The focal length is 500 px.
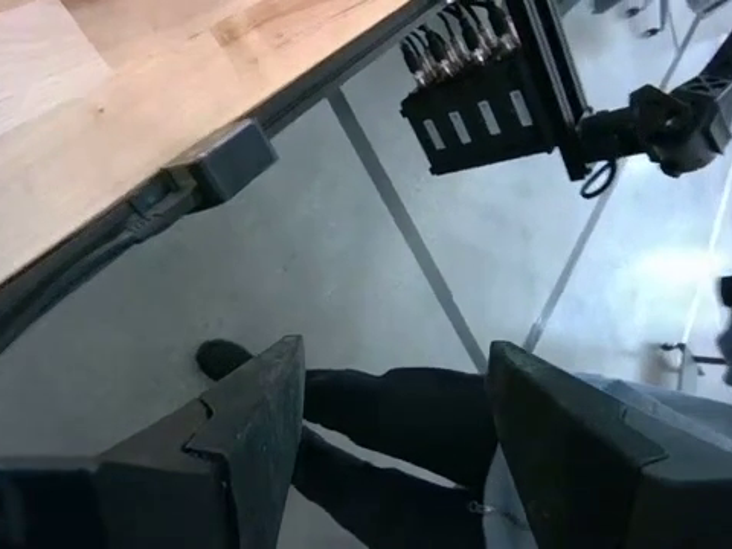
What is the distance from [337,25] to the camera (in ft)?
1.230

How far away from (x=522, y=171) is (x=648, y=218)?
1.778 meters

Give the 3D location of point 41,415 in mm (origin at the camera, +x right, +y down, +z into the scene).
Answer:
(-644, 280, 960)

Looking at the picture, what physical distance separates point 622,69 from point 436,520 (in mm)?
3641

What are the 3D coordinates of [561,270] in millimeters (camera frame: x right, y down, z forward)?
(1014, -19, 2565)

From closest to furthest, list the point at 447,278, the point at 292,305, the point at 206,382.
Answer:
the point at 206,382 < the point at 292,305 < the point at 447,278

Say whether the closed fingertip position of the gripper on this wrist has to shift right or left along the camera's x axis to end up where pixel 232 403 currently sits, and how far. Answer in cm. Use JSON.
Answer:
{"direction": "left", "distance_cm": 2.8}

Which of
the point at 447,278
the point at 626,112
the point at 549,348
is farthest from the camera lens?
the point at 549,348

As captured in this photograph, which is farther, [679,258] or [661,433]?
[679,258]

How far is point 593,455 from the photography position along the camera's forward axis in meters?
0.069

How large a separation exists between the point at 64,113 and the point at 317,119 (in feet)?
4.214

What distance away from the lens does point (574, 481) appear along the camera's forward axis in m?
0.075

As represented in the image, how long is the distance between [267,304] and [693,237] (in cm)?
432.0

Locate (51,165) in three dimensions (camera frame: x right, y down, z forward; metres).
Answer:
(-0.155, -0.054, 0.239)

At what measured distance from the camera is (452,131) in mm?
679

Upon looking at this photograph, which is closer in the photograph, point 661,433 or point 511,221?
point 661,433

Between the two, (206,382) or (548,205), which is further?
(548,205)

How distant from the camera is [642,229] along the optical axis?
345.9 cm

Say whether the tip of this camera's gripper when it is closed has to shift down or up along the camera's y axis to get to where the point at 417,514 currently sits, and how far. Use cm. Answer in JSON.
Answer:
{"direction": "down", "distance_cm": 33.7}

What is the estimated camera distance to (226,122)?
307mm

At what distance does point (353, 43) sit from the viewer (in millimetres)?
385

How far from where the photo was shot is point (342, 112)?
1.534 m

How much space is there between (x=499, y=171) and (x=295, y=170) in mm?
1114

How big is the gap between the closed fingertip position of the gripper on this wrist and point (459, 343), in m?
1.847

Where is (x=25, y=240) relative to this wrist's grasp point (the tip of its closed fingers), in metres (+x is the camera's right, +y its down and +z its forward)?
(-0.170, -0.036, 0.121)

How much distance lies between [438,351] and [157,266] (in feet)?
3.464

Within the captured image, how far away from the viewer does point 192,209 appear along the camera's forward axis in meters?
0.251
